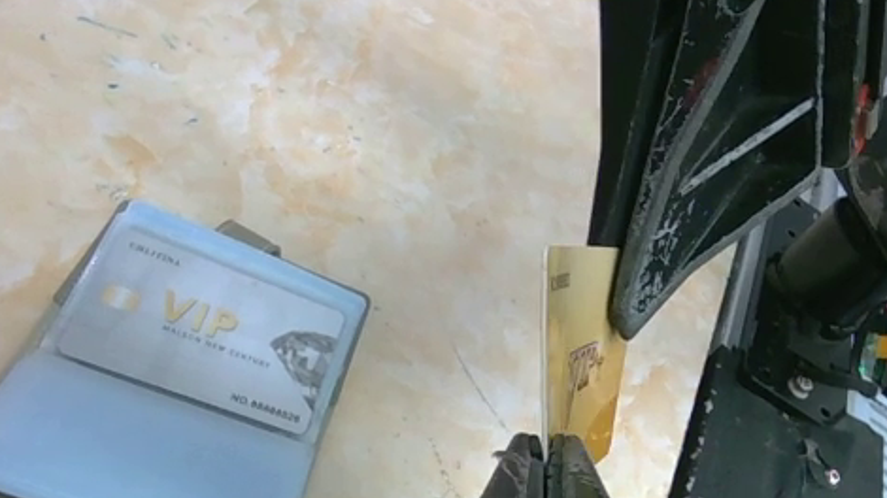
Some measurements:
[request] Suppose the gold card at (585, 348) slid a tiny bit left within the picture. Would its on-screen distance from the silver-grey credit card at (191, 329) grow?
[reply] no
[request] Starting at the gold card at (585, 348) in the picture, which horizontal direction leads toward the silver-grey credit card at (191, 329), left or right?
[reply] left
